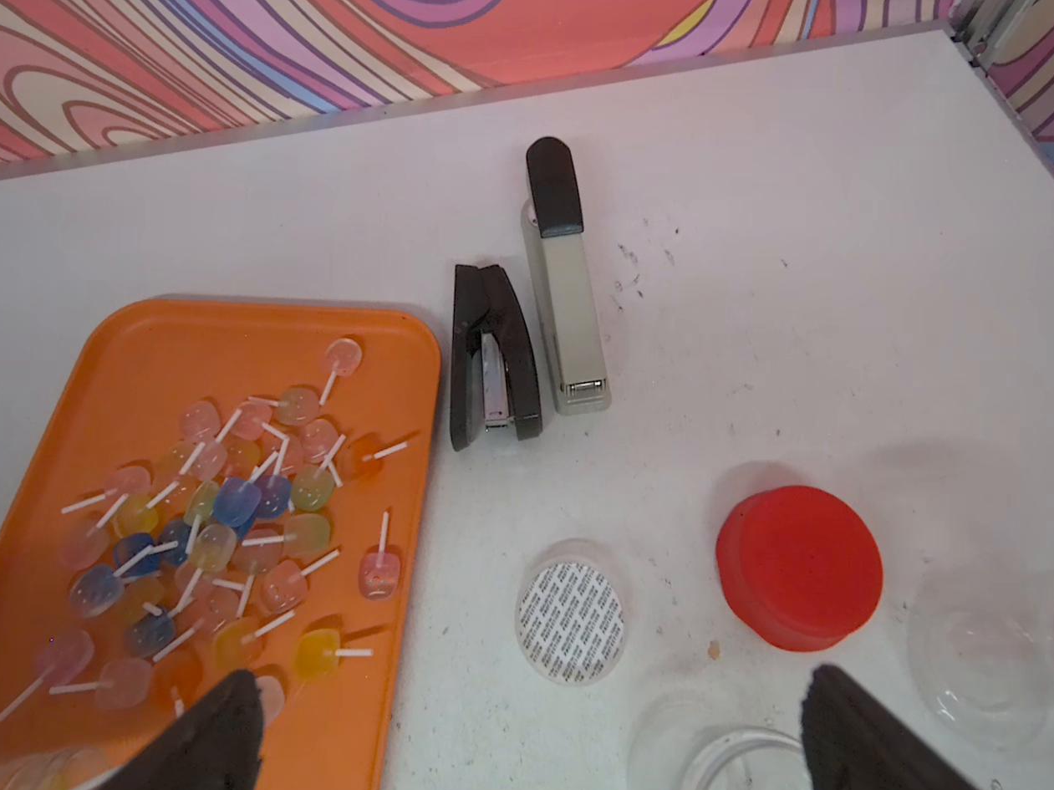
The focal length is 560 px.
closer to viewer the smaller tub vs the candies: the smaller tub
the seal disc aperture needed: 5.2 centimetres
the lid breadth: 7.3 centimetres
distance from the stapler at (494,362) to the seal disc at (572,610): 13.0 centimetres
